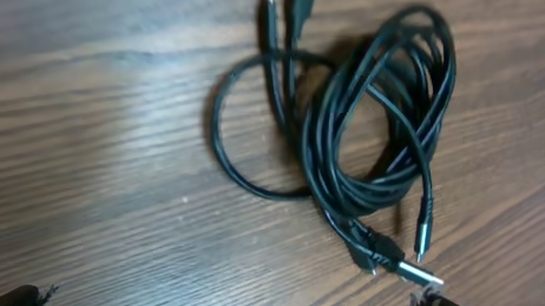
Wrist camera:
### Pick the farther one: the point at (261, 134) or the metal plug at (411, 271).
The metal plug at (411, 271) is the farther one.

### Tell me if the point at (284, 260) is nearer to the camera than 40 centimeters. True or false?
True

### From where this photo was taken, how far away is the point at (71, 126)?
About 16.9 centimeters from the camera.

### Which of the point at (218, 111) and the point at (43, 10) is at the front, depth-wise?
the point at (43, 10)

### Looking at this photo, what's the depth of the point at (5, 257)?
Estimated at 16.4 centimeters.

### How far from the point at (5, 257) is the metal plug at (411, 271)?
Close to 22.9 centimeters.

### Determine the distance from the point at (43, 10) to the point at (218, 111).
About 9.0 centimeters.

